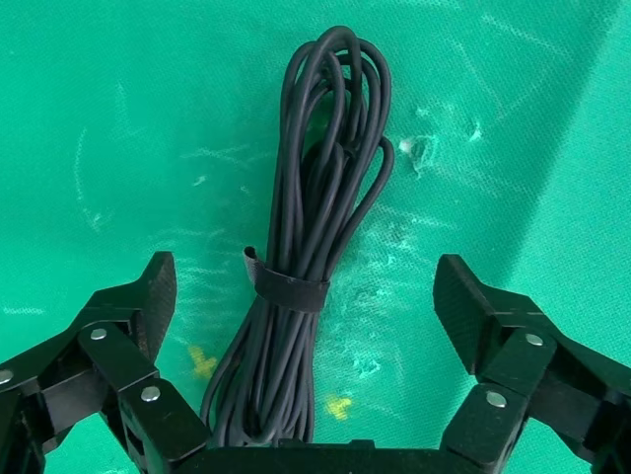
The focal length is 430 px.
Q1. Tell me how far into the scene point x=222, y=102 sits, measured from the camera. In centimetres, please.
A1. 17.2 cm

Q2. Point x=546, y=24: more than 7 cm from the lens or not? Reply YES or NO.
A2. YES

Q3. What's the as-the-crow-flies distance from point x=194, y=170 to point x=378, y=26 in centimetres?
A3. 9.3 cm

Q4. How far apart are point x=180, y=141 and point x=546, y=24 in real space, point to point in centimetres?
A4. 15.1 cm

